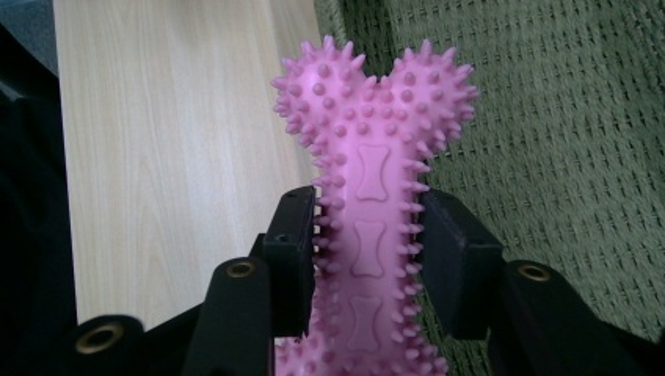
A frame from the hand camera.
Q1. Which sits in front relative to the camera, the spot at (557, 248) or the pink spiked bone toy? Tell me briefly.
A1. The pink spiked bone toy is in front.

